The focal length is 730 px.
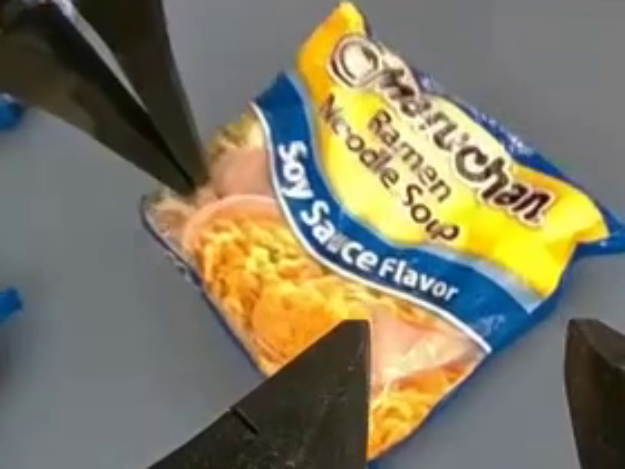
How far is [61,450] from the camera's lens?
0.920ft

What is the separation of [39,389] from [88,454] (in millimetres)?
37

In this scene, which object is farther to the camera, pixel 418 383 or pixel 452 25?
pixel 452 25

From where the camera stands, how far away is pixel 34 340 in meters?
0.305

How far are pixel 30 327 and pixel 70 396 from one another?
0.039 meters

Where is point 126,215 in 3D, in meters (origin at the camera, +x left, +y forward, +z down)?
(0.074, 0.311, -0.008)

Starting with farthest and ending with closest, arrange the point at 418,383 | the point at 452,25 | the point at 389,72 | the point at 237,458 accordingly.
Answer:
the point at 452,25
the point at 389,72
the point at 418,383
the point at 237,458

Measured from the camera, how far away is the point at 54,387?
0.292 m

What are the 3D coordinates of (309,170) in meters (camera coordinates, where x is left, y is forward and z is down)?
(0.000, 0.235, -0.020)

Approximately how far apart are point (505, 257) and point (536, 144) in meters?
0.059

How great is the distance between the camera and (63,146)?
0.342 metres

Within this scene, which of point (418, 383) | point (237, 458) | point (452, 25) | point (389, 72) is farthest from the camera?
point (452, 25)

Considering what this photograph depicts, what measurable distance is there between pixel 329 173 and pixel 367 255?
0.102 feet

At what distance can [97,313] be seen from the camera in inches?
11.71

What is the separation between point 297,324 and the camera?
0.221 m

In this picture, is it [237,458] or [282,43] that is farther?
[282,43]

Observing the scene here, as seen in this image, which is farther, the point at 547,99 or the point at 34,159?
the point at 34,159

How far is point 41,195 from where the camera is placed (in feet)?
1.101

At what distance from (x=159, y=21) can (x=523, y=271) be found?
0.405 ft

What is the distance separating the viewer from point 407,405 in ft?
0.675

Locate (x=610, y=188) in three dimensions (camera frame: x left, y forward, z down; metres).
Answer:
(-0.098, 0.229, -0.015)

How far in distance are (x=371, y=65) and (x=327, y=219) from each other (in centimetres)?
5.5

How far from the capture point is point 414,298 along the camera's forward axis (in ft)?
0.691
